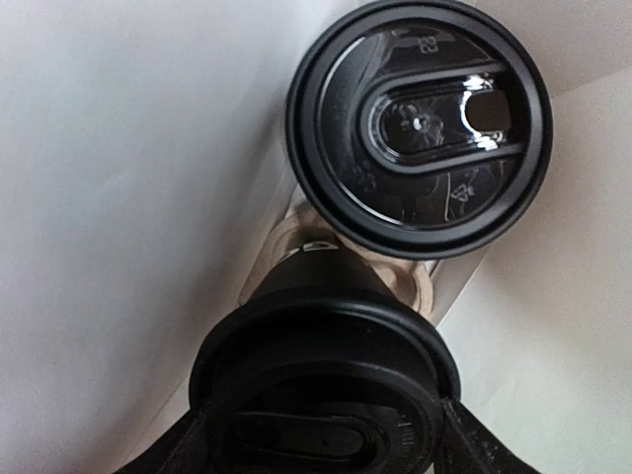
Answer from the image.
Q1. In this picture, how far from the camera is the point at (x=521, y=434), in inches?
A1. 7.9 in

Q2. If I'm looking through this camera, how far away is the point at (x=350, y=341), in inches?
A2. 3.1 in

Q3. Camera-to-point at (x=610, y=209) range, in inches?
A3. 6.5 in

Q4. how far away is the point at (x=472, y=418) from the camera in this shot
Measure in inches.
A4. 3.0 in

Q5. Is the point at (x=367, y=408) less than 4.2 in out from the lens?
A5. yes

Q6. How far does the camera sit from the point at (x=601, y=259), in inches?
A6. 6.8 in

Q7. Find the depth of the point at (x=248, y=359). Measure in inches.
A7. 3.2 in

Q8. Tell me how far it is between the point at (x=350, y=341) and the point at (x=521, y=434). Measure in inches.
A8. 9.0 in

